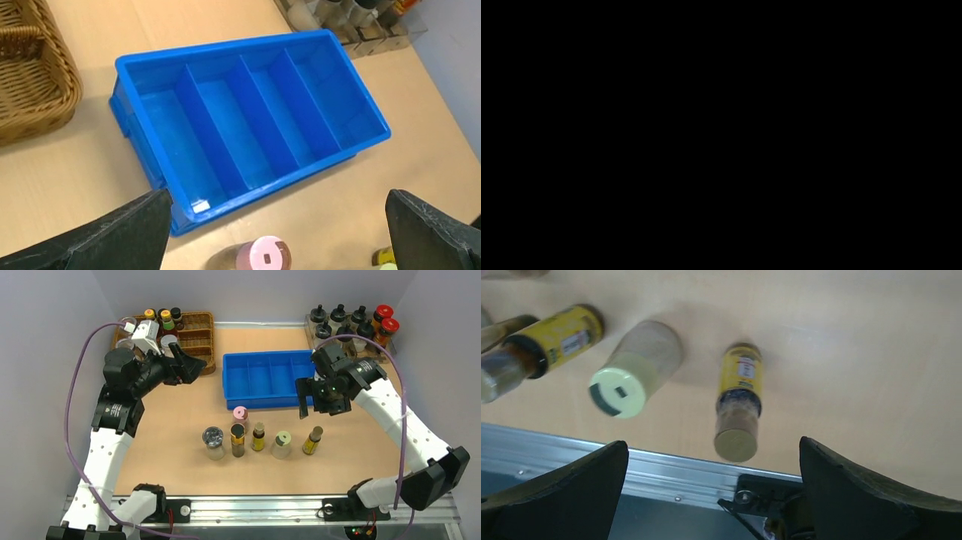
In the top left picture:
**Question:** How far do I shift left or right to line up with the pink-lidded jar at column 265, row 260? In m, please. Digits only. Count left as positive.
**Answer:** 0.021

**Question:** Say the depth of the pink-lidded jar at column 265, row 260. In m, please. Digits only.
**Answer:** 0.384

